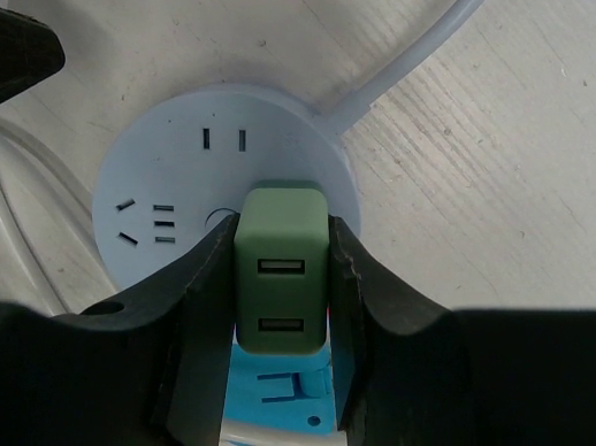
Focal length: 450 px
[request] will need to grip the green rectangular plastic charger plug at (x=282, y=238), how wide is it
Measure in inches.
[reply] Roughly 1.0 in.
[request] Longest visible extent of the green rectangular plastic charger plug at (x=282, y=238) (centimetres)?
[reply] Roughly 5.0 cm.
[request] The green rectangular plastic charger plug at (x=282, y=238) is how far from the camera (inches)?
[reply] Roughly 4.8 in.
